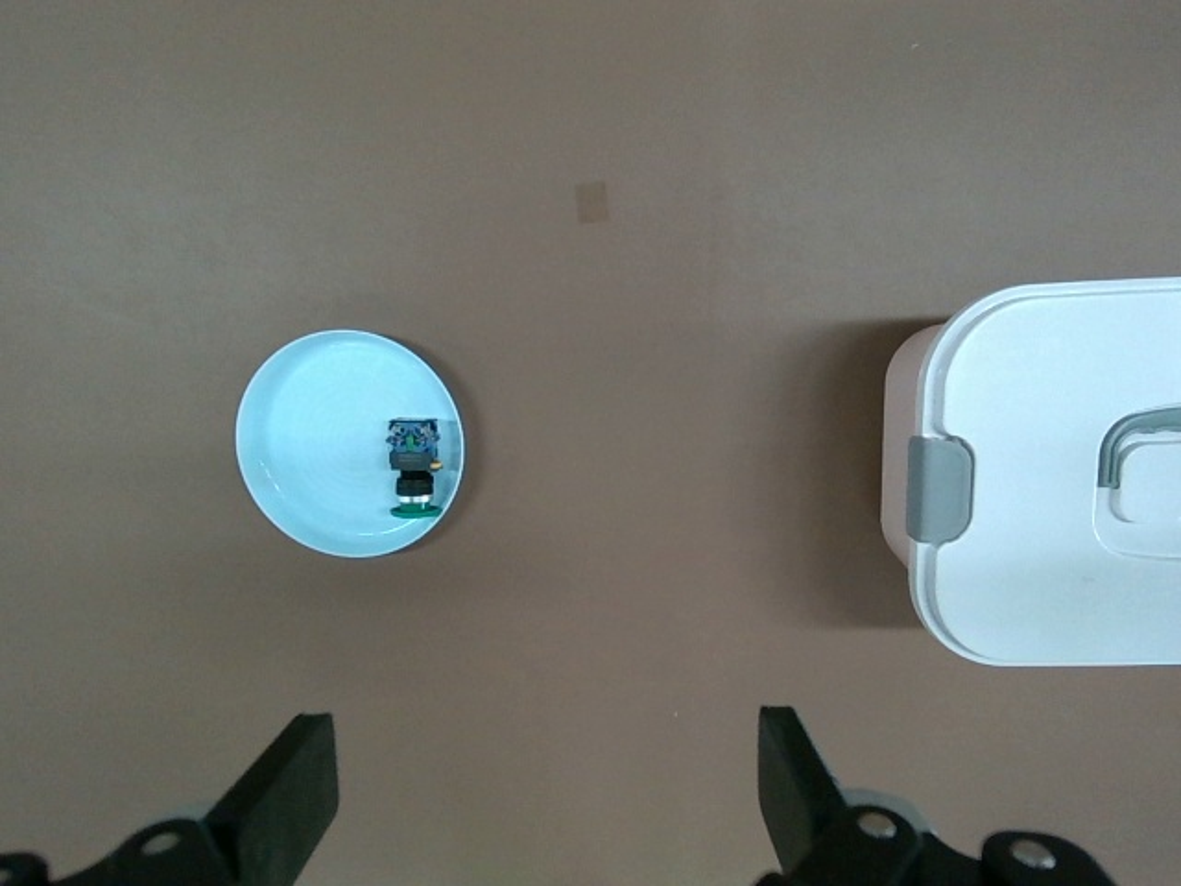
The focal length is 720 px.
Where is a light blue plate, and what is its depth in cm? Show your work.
Pixel: (322, 401)
Edges: (237, 443), (462, 443)
Size in pixels = 462 − 237 = 225 px
Real size ≈ 18.4 cm
Distance from the camera = focal length × real size ÷ size in pixels = 720 × 18.4 ÷ 225 = 58.9 cm
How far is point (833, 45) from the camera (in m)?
0.528
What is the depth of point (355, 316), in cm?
57.2
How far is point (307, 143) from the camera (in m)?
0.550
